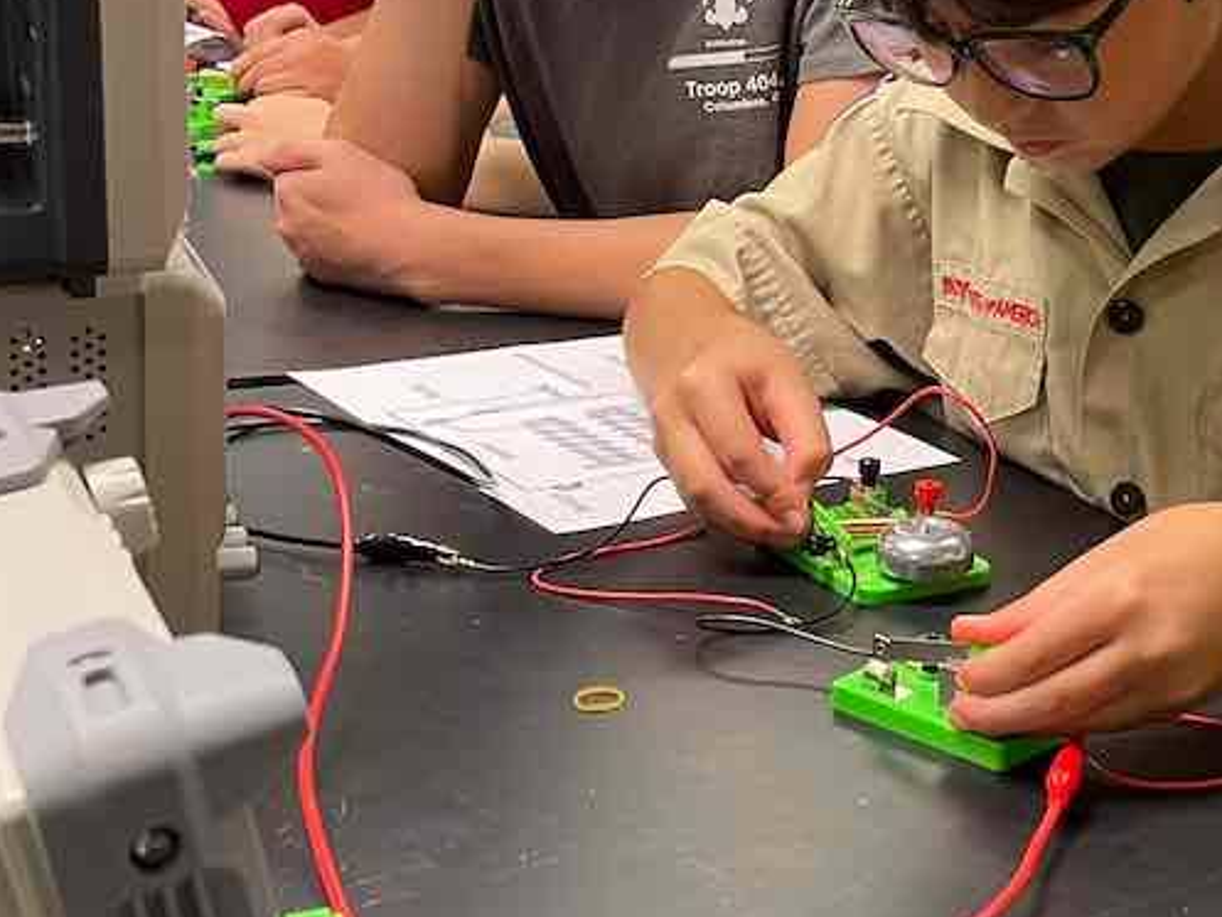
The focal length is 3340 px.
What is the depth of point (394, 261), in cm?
200.1
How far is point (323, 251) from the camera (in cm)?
201.9
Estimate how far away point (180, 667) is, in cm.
95.1
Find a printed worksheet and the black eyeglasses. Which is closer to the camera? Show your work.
Printed worksheet: at (556, 426), depth ≈ 174.9 cm
Black eyeglasses: at (1004, 50), depth ≈ 148.5 cm
Comparison: 148.5 < 174.9
Answer: black eyeglasses
